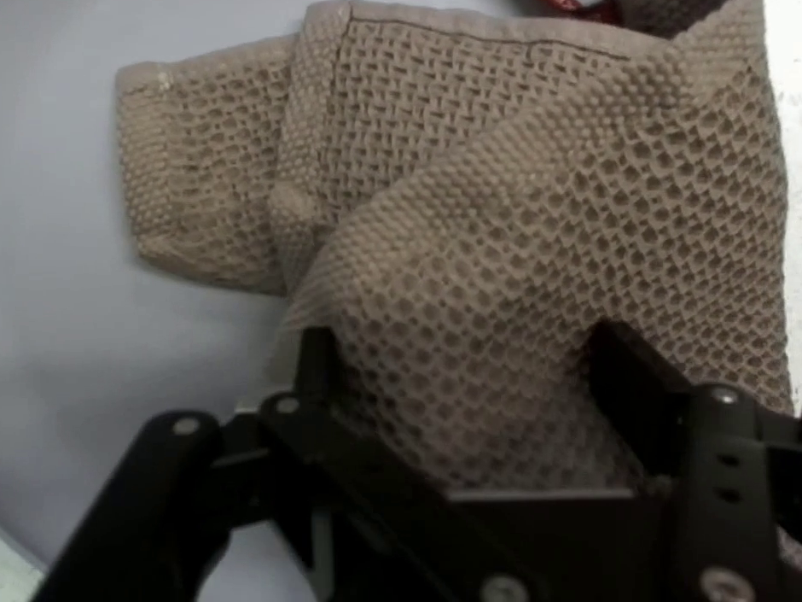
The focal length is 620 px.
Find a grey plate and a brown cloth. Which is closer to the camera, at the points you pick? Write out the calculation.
Grey plate: at (53, 342), depth ≈ 21.1 cm
Brown cloth: at (477, 178), depth ≈ 14.3 cm
Depths: 14.3 < 21.1
Answer: brown cloth
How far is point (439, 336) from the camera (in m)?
0.139
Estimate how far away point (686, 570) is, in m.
0.071
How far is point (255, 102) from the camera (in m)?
0.193
